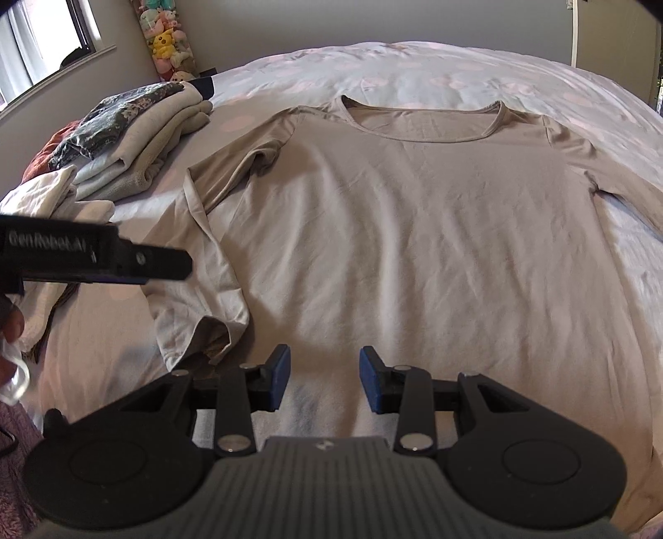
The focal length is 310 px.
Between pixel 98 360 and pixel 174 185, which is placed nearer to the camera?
pixel 98 360

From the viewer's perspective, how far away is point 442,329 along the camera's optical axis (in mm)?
195

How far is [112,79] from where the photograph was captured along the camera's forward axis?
49.18 inches

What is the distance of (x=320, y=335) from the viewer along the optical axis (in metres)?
0.211

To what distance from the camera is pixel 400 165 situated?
32.1 cm

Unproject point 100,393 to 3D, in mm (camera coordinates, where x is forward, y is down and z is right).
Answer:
(208, 101, -199)

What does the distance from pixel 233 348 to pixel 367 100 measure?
1.493 ft

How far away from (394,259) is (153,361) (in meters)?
0.214

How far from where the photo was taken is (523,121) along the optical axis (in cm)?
33.9

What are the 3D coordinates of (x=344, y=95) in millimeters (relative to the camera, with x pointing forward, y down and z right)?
(426, -287, 29)

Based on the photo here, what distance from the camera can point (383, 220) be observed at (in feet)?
0.884

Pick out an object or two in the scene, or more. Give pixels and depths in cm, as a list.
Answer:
- bed [456,71]: 54.3 cm
- beige long-sleeved shirt [414,232]: 25.4 cm

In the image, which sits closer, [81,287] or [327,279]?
[327,279]

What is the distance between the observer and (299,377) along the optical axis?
195 millimetres

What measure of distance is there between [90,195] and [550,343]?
0.632 m

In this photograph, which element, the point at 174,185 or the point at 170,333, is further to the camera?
the point at 174,185

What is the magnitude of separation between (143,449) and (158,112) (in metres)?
0.551

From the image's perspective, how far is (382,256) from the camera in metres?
0.243
